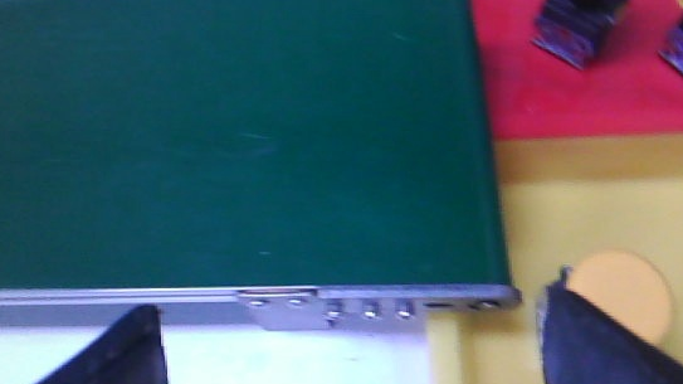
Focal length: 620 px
**Is the yellow tray at (669, 198) outside the sphere of radius 54 cm centered on the gripper fingertips?**
No

**Horizontally speaking, would a leftward step take the gripper toward the red tray at (630, 93)?**
No

**If the robot picked up the red tray at (630, 93), which way would it have to carry it in the image to reach the yellow tray at (669, 198), down or up?**
Down

**Would a 50 cm forward shift leave the gripper's fingertips short of the red tray at (630, 93)?**
No

